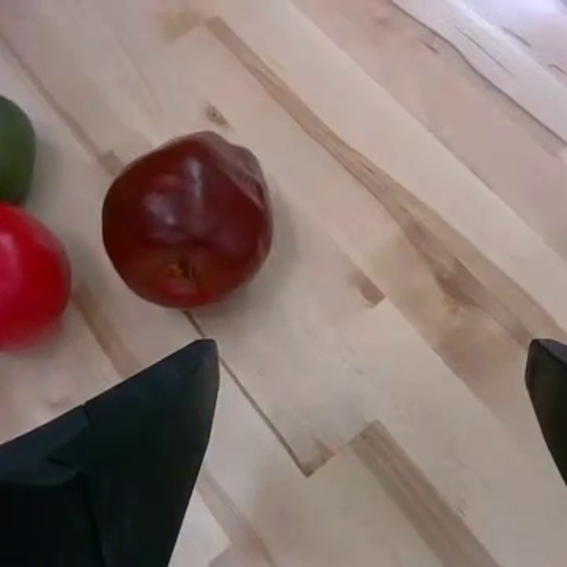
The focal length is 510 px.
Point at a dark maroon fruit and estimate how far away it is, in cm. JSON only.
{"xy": [186, 218], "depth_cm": 21.0}
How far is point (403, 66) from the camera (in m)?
0.321
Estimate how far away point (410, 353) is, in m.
0.259
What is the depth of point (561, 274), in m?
0.271
